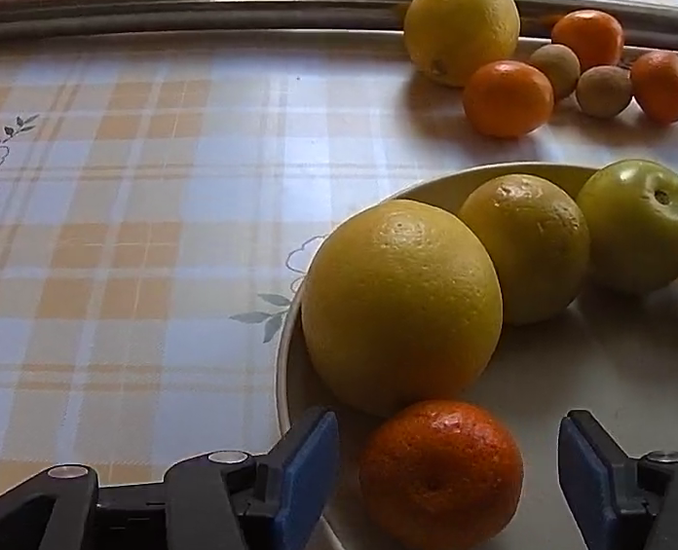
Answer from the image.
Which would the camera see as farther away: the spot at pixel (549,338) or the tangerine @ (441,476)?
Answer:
The spot at pixel (549,338)
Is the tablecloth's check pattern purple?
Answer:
No, it's orange and white.
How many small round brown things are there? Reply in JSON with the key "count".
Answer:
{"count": 2}
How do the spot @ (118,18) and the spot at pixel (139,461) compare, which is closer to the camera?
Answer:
The spot at pixel (139,461)
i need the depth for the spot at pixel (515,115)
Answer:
0.306 meters
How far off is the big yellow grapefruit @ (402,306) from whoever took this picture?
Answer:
0.176 meters
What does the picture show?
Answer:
A gripper is over a plate of fruit on a checked tablecloth, with more fruit and small brown round items behind the plate.
